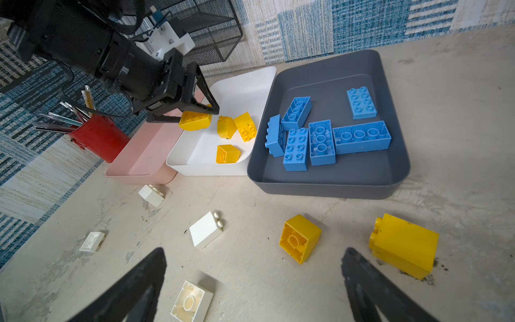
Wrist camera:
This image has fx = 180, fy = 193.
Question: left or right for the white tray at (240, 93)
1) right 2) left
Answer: 2)

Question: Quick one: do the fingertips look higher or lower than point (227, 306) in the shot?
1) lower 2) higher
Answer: 2)

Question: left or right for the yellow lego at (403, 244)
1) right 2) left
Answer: 1)

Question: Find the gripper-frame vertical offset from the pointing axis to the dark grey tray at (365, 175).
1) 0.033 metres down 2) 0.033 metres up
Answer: 1)

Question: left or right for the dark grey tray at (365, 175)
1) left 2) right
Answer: 2)

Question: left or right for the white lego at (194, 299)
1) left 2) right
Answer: 1)

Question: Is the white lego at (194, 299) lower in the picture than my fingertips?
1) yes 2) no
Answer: 1)

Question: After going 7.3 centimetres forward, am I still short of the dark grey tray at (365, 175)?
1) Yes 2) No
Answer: 1)

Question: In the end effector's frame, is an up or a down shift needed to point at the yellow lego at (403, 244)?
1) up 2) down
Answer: 2)

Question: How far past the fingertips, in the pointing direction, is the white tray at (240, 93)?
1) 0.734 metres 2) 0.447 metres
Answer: 2)

